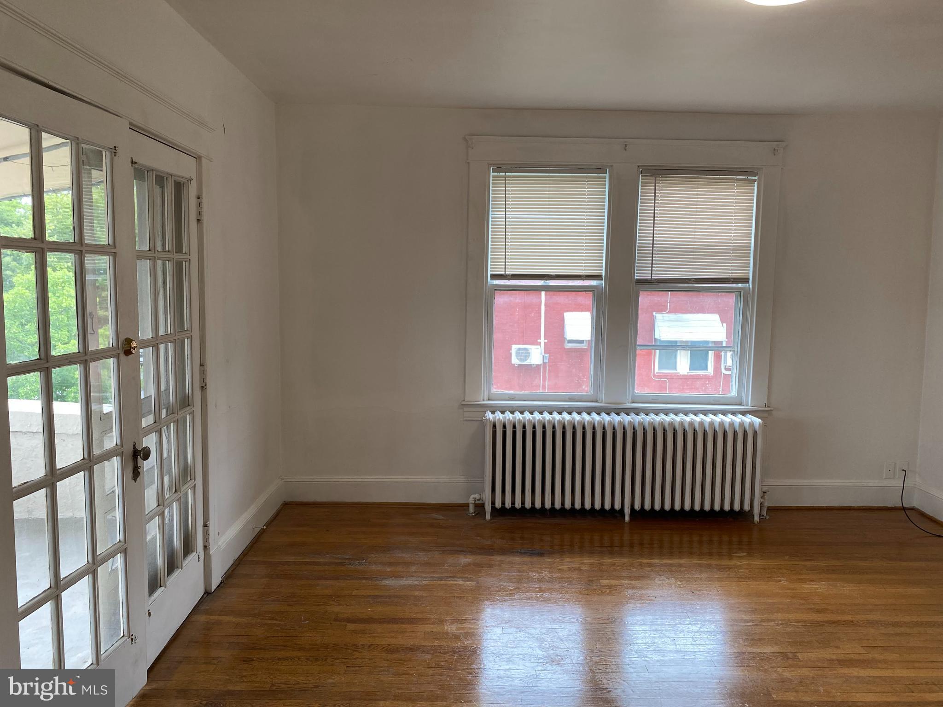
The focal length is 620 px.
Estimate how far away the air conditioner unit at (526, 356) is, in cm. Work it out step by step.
Opposite edges: (511, 355), (543, 355)
Real size ≈ 24.6 cm
Size in pixels = 543 - 511 = 32 px
Depth = focal length × real size / size in pixels = 620 × 24.6 / 32 = 476.6 cm
